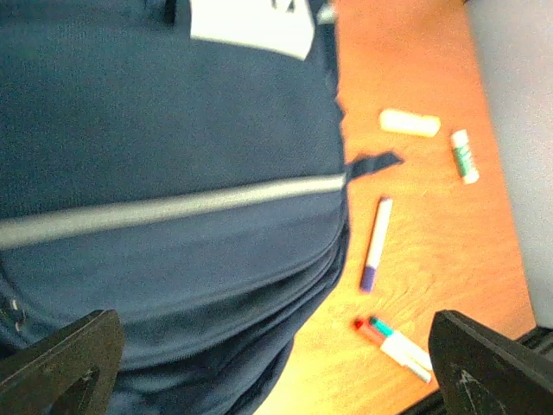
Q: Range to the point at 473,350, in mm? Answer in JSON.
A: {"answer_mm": 75}
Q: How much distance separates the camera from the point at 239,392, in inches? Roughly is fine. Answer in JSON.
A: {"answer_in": 7}
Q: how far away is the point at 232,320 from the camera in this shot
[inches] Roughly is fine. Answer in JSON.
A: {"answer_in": 8}
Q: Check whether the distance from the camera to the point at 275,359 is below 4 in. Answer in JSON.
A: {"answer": false}
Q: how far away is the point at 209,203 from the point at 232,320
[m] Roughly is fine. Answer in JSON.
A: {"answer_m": 0.07}
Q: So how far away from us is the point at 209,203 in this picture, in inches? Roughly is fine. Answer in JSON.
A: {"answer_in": 8}
